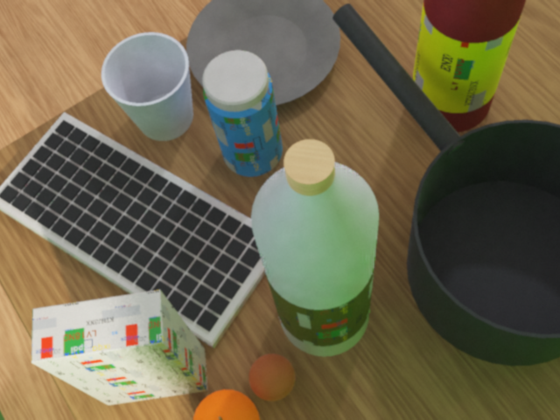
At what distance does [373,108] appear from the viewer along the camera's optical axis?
796 millimetres

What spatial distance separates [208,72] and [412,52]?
0.910 ft

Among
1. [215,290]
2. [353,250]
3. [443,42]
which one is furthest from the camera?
[215,290]

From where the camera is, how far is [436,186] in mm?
694

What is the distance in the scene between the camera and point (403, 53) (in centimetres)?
82.3

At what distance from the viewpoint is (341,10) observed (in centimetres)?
67.5

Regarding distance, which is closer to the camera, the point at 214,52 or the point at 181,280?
the point at 181,280

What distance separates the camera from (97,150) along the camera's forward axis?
78.4 centimetres

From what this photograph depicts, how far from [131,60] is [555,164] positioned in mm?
446

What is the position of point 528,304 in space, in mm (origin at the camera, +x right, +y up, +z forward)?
(238, -90, 686)

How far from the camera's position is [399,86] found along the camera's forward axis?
65.7 centimetres

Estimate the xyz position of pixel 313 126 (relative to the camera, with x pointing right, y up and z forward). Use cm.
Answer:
(3.7, 9.3, 79.3)

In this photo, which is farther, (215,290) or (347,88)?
(347,88)

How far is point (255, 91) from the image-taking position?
646mm

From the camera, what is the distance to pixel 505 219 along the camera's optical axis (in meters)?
0.72

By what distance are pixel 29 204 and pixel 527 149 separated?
51.3 cm

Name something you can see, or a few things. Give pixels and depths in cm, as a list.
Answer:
- plate (271, 35): 84.5 cm
- keyboard (136, 225): 74.5 cm
- cup (149, 80): 80.1 cm
- pot (516, 227): 71.9 cm

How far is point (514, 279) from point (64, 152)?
49.2cm
